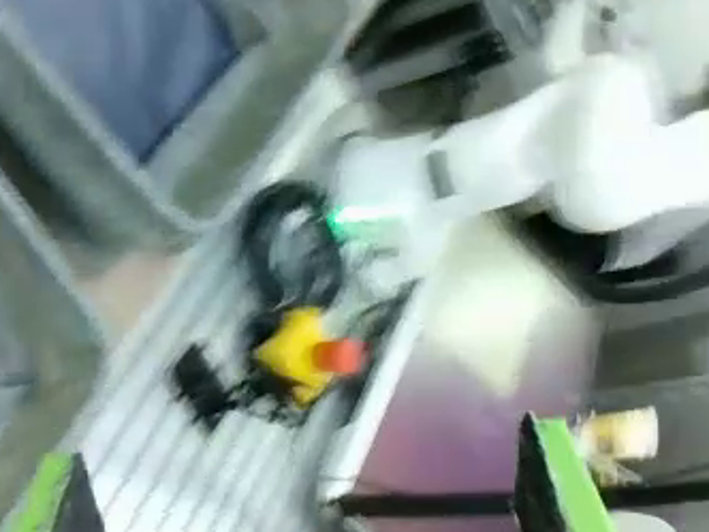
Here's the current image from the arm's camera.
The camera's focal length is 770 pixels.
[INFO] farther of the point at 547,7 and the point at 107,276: point at 547,7
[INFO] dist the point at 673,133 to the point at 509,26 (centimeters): 131
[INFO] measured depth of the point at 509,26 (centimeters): 197
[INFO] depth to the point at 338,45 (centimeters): 57
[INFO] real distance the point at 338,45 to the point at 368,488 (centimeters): 51
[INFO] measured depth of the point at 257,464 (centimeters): 80
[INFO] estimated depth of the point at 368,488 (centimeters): 86
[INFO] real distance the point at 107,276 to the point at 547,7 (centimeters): 195
